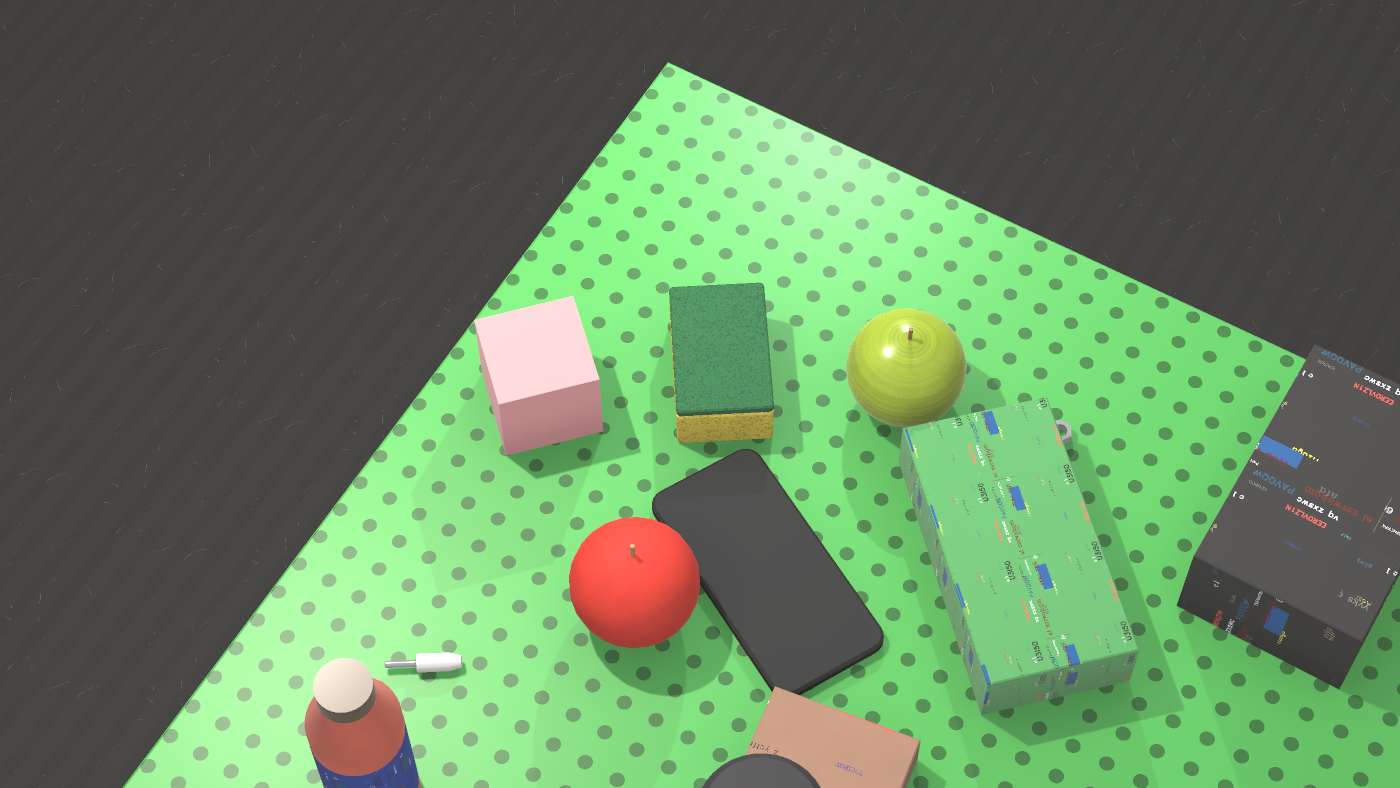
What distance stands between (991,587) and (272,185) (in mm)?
1205

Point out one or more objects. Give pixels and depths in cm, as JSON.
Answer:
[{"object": "box", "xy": [1016, 556], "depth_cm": 143.6}]

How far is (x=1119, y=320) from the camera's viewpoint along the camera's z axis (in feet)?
5.13

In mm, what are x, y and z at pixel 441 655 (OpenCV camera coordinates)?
(-144, 146, 1441)

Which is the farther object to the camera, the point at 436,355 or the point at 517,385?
the point at 436,355

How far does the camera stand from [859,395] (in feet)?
4.91

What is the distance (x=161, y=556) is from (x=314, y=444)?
167 millimetres

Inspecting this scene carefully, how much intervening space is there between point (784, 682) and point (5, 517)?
1.06 meters

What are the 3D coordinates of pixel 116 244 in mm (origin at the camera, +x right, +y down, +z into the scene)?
(-546, -140, 2411)

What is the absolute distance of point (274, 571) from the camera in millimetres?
2234

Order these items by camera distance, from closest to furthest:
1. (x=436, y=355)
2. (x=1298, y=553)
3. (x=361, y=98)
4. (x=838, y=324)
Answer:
1. (x=1298, y=553)
2. (x=838, y=324)
3. (x=436, y=355)
4. (x=361, y=98)

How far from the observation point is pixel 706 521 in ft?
4.87

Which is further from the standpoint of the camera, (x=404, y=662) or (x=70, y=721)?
(x=70, y=721)

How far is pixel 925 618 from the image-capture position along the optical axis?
1.46 m

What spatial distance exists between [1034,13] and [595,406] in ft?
3.87

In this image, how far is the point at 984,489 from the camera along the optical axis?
57.39 inches

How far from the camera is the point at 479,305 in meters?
2.37

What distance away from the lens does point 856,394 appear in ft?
4.92
